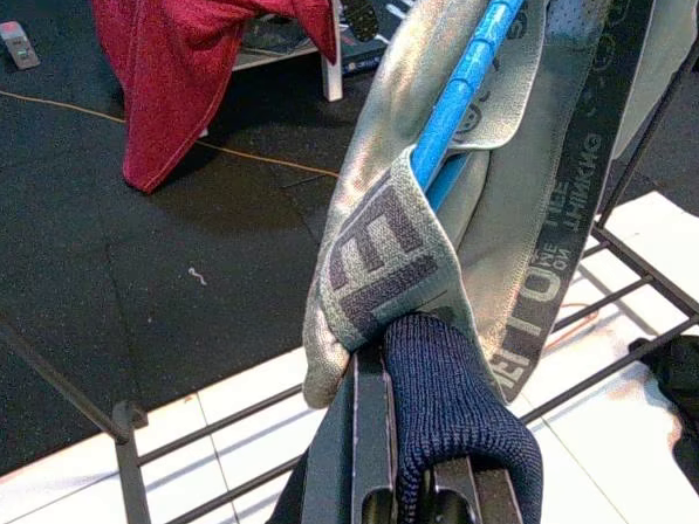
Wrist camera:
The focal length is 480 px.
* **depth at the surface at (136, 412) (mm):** 834
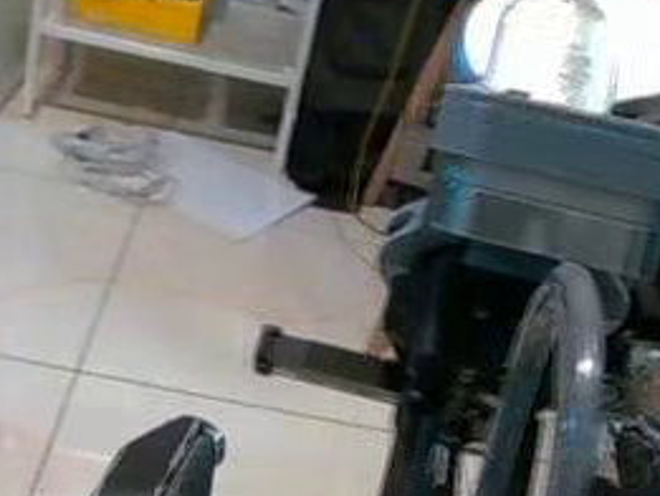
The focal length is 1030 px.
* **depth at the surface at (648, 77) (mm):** 292
